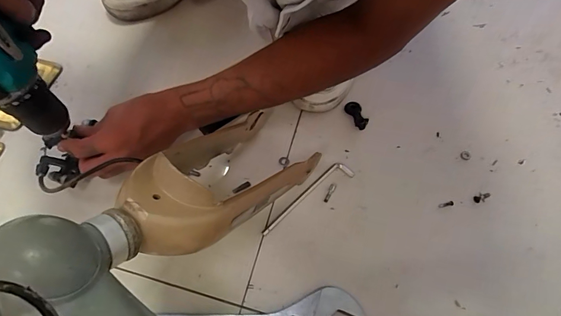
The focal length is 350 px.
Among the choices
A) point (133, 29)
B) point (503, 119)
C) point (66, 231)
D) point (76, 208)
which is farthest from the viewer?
point (133, 29)

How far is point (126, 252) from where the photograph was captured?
24.9 centimetres

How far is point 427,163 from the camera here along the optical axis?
1.488 ft

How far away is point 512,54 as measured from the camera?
0.538m

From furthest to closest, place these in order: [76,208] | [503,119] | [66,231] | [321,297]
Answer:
[503,119], [76,208], [321,297], [66,231]

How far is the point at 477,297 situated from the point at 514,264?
0.062 m

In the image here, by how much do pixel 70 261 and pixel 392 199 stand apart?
1.139 feet

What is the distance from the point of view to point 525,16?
56.6 centimetres

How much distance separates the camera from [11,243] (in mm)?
213

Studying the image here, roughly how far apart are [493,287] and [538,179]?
16.3 cm

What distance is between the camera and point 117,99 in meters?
0.490

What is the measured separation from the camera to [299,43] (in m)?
0.372

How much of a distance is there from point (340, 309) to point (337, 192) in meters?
0.135

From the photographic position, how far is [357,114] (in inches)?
18.89

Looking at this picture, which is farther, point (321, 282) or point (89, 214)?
point (89, 214)

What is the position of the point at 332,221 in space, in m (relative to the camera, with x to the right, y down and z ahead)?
(0.062, 0.076, 0.415)

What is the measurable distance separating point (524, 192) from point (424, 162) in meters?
0.125

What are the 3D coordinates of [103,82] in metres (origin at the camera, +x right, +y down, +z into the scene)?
(-0.259, -0.110, 0.510)

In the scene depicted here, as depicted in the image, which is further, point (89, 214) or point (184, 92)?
point (89, 214)

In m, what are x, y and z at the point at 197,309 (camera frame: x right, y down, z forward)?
(-0.087, 0.158, 0.364)

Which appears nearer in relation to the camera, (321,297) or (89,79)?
(321,297)

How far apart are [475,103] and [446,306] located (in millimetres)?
292

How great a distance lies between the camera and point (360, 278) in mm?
385
